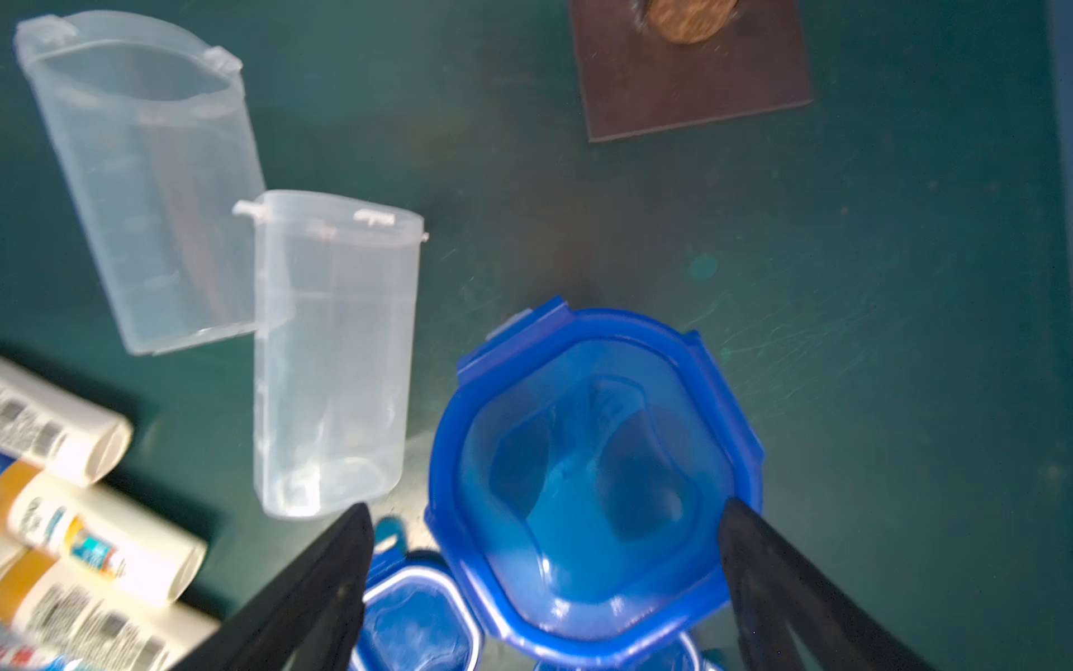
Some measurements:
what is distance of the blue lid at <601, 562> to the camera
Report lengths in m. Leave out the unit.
0.10
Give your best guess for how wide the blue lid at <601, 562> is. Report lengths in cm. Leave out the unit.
8
